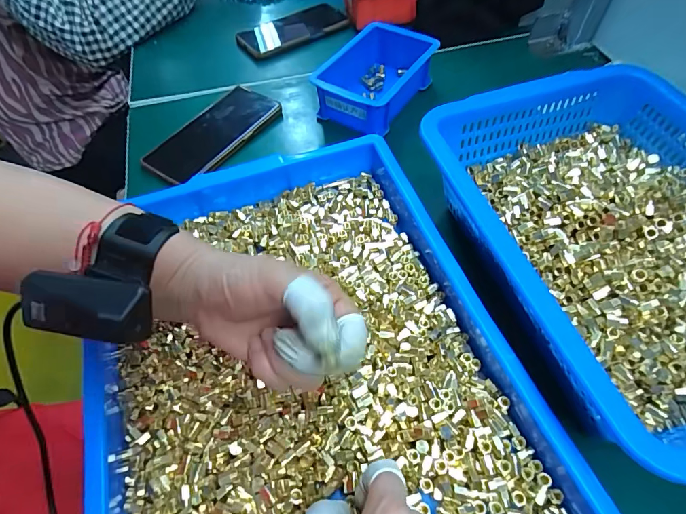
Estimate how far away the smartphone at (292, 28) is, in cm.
63.1
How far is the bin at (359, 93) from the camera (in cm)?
49.6
